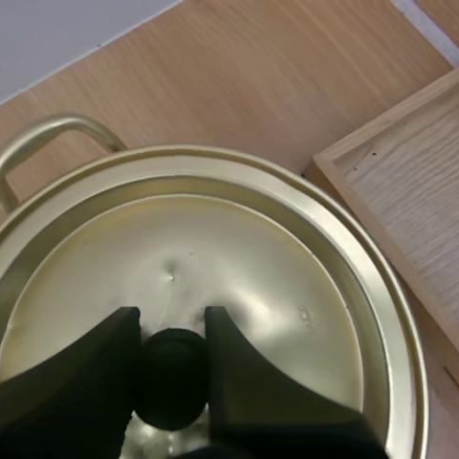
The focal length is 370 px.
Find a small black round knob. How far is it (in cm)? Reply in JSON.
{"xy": [172, 378], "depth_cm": 10.6}
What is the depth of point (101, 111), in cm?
23.8
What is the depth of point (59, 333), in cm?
13.8
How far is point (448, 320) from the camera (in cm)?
17.9
